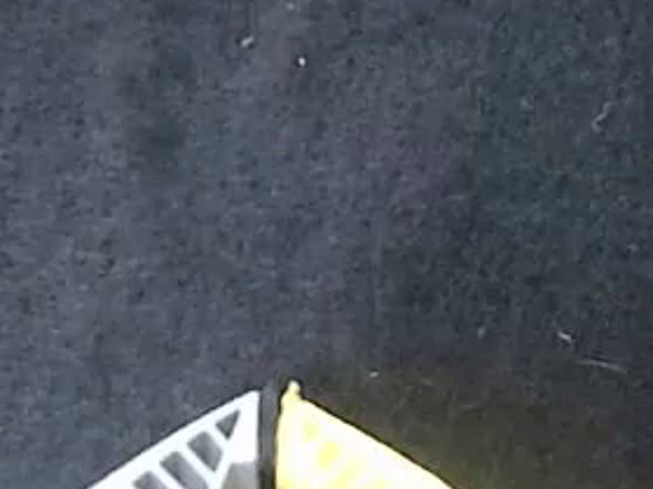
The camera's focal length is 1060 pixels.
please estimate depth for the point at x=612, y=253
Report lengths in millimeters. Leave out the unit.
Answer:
139
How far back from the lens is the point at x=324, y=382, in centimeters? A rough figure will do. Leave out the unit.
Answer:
14
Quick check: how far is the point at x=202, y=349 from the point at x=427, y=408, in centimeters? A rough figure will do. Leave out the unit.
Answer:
3
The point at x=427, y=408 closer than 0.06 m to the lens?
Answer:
No.
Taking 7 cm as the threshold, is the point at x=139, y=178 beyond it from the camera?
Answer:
Yes.
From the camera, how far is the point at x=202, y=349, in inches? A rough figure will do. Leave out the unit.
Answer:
5
